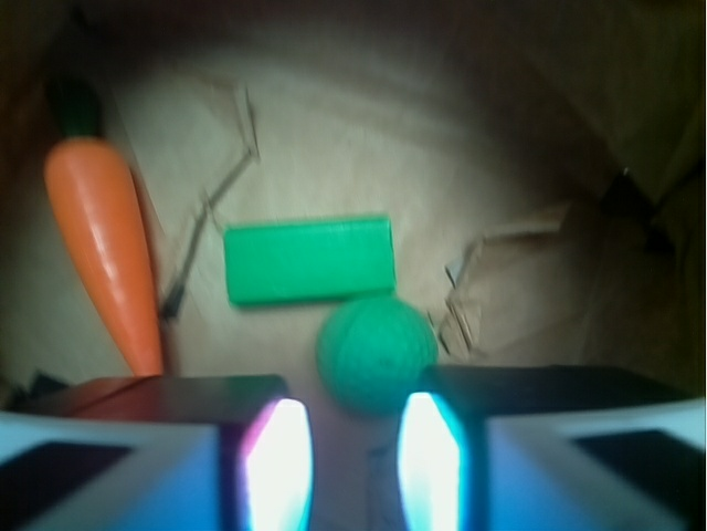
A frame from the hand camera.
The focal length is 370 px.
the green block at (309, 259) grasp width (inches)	1.2
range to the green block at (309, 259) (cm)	13.2
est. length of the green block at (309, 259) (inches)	2.4
